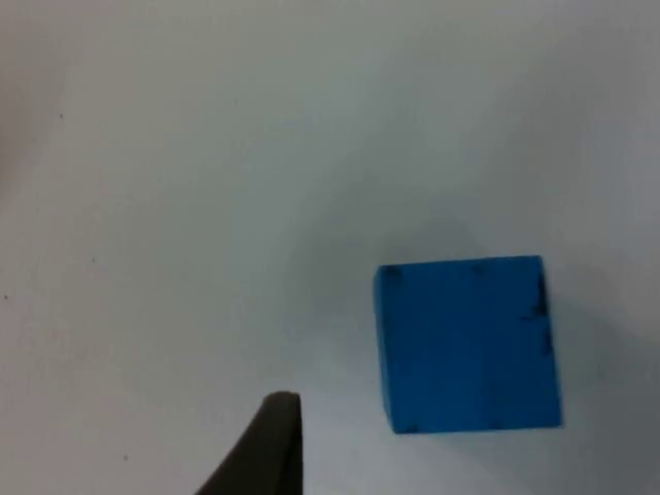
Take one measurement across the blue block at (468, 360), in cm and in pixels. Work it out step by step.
Physical span ≈ 4.9 cm
Edge pixels: (461, 261), (473, 430)
Apparent span = √((473 - 461)² + (430 - 261)²) = 169 px
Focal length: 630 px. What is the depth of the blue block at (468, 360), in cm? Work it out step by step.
Depth = focal length · physical span / apparent span = 630 · 4.9 / 169 = 18.3 cm
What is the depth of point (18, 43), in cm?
25.1
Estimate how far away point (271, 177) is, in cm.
24.3
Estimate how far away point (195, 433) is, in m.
0.231
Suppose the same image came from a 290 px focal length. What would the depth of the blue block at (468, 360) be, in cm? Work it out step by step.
Depth = focal length · physical span / apparent span = 290 · 4.9 / 169 = 8.4 cm
